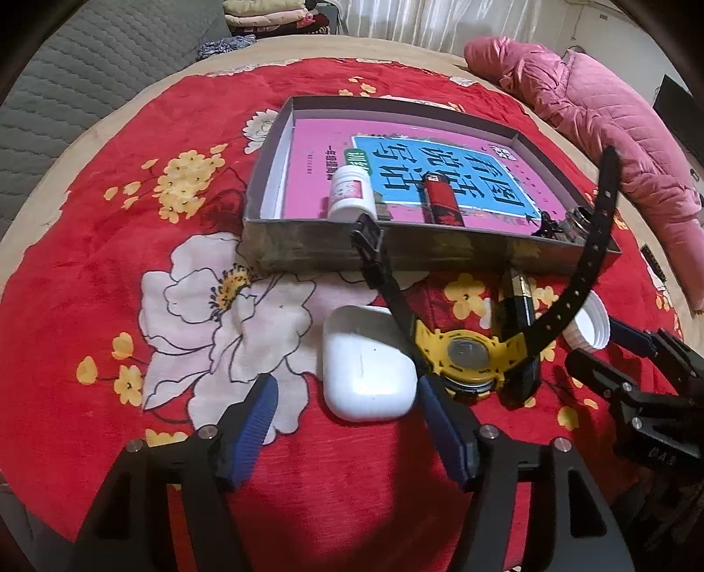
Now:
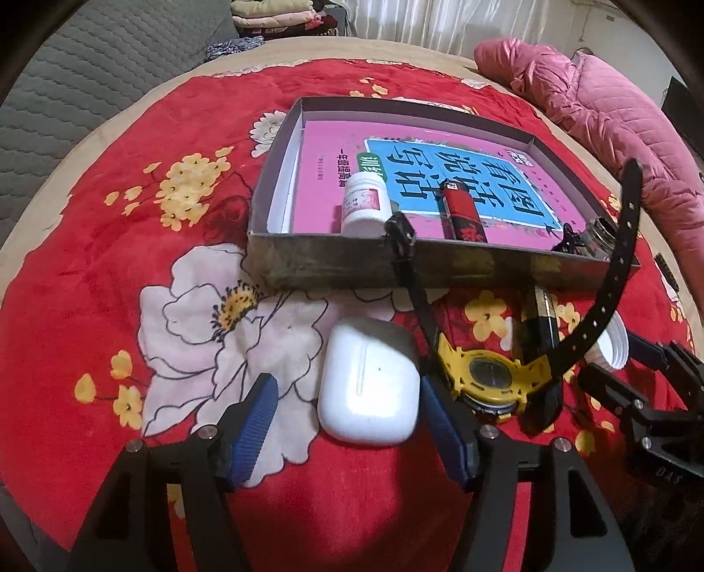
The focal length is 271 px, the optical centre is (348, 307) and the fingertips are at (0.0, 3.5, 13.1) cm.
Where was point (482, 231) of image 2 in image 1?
[460, 219]
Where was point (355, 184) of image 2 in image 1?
[341, 176]
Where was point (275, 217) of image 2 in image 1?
[267, 207]
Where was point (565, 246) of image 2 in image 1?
[543, 233]
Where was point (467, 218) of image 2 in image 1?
[446, 207]
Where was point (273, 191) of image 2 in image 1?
[265, 185]
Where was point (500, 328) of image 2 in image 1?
[479, 308]
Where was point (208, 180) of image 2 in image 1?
[204, 175]
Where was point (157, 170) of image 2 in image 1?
[155, 166]
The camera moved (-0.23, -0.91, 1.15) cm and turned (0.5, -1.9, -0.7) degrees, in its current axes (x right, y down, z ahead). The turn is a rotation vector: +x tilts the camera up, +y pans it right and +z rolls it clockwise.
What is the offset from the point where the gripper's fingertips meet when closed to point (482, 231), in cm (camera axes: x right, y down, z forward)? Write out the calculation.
Same point in image 1: (460, 219)
Lens distortion: too large to triangulate
Estimated depth ≈ 14.6 cm
Right of the camera ≈ 8.1 cm
Down from the camera ≈ -4.6 cm
From the fingertips = (right, down, depth) - fingertips = (8.1, -4.6, 14.6) - (0.0, 3.5, 13.1) = (8.1, -8.1, 1.5) cm
Between the fingers? no
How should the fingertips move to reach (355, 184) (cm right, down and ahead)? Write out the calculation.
Same point in image 1: (341, 176)
Lens distortion: small
With the camera's turn undone = (341, 176) rotated by (-0.5, 1.9, 0.7) degrees = (352, 179)
Disparity in y = 179 - 184 = -5 px, too small to triangulate
Estimated depth ≈ 13.8 cm
Right of the camera ≈ 0.4 cm
Down from the camera ≈ -6.8 cm
From the fingertips = (right, down, depth) - fingertips = (0.4, -6.8, 13.8) - (0.0, 3.5, 13.1) = (0.4, -10.3, 0.7) cm
Between the fingers? no
